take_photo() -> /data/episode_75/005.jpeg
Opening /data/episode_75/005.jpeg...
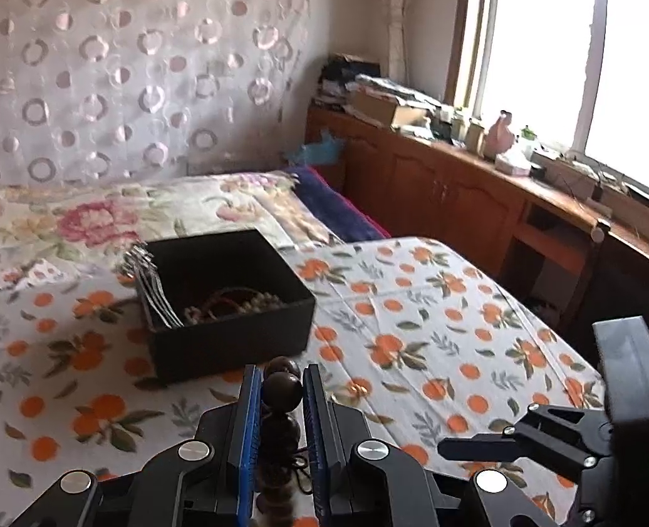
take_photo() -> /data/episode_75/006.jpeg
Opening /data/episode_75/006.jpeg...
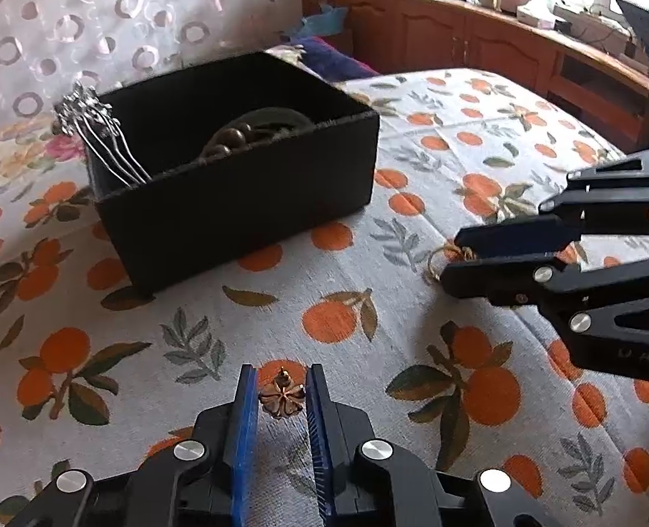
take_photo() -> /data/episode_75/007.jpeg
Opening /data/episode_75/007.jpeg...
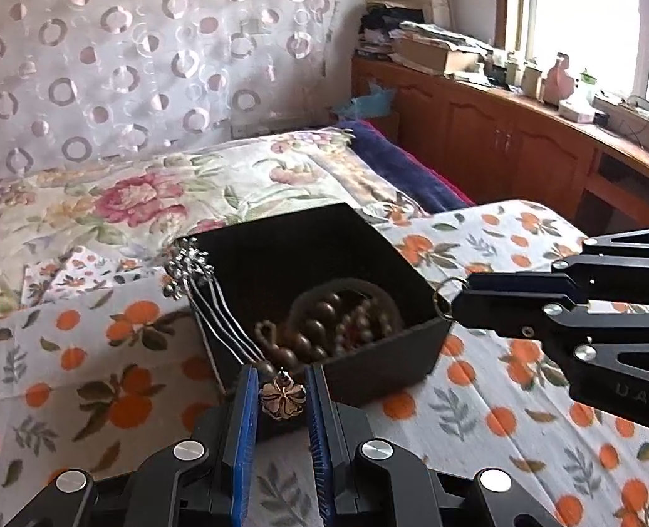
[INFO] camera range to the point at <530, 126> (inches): 48.7
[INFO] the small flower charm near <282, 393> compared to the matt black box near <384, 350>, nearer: small flower charm
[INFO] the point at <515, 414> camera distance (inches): 8.2
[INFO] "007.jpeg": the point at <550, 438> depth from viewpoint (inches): 7.5
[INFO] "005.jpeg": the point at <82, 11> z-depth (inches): 52.3
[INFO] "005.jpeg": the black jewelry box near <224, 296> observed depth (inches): 14.2
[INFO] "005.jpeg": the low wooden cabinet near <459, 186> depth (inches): 59.6
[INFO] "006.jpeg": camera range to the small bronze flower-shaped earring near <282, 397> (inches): 5.0
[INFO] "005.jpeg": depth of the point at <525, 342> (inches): 15.3
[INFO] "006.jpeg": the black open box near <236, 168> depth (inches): 5.6
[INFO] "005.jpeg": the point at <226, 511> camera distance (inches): 2.3
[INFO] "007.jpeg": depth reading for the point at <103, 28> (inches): 54.0
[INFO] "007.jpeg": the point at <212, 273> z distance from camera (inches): 9.1
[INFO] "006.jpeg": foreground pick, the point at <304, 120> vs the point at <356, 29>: point at <304, 120>
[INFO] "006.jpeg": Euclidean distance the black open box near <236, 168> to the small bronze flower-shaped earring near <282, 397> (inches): 3.4
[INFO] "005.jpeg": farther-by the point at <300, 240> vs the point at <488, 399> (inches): 31.8
